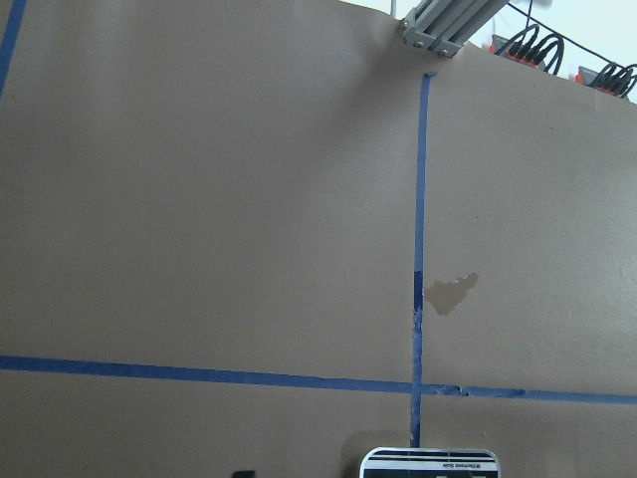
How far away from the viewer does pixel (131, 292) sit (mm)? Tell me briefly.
About 377 mm from the camera.

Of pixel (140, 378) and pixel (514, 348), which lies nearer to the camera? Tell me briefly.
Pixel (140, 378) is nearer the lens.

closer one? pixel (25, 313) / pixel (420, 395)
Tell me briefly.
Pixel (25, 313), it seems.

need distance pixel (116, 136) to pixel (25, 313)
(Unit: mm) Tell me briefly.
My estimate is 159 mm.

